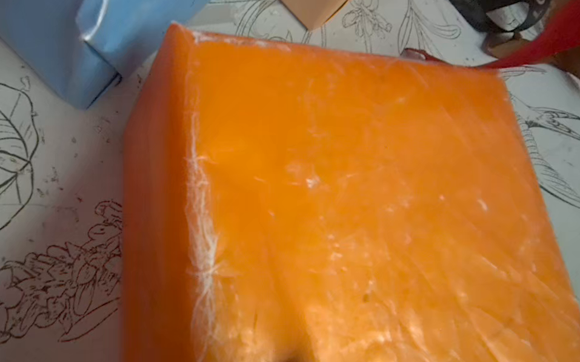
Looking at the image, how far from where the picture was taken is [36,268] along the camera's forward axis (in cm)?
13.7

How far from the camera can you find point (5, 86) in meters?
0.146

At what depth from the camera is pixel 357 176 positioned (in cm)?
12.8

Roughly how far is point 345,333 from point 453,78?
9.6cm

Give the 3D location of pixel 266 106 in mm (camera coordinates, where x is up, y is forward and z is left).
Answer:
(20, 117, 7)

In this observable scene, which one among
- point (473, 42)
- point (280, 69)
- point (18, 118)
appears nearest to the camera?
point (280, 69)

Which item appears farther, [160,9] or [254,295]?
[160,9]

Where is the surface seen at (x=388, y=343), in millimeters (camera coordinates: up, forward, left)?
(-39, 118, -23)

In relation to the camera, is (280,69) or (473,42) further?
(473,42)

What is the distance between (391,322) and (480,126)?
7.8 cm

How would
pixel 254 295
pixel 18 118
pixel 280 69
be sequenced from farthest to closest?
pixel 18 118, pixel 280 69, pixel 254 295

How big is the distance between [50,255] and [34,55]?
0.240 ft

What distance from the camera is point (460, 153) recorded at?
0.503 feet

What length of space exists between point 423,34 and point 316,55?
202 millimetres

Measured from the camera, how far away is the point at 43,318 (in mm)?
134

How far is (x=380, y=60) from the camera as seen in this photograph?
147mm

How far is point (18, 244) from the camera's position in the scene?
13.5 cm

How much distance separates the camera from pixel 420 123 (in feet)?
0.485

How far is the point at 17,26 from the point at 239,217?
0.110 meters

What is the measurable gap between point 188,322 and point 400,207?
0.236 feet

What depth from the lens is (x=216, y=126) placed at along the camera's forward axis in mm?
107

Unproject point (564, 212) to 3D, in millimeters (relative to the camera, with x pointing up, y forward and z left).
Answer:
(-18, 327, -172)

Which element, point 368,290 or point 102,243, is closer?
point 368,290
